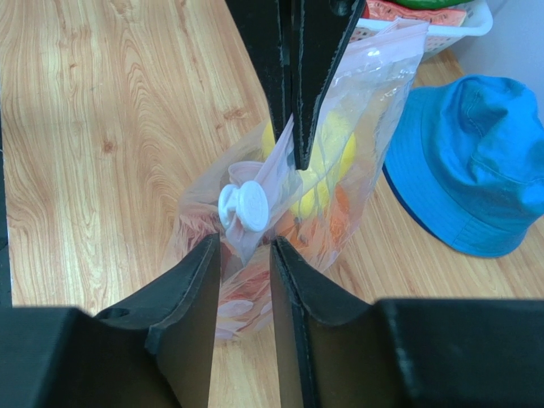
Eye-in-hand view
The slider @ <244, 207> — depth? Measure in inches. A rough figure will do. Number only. 4
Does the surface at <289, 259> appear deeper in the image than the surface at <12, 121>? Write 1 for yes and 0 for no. 0
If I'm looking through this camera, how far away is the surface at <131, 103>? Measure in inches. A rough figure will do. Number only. 18
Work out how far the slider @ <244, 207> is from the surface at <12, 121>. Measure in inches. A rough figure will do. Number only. 17
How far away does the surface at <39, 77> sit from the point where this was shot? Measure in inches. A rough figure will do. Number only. 17
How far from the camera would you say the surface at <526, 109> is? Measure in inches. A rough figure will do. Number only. 17
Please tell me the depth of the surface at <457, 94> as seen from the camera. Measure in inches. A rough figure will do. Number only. 19
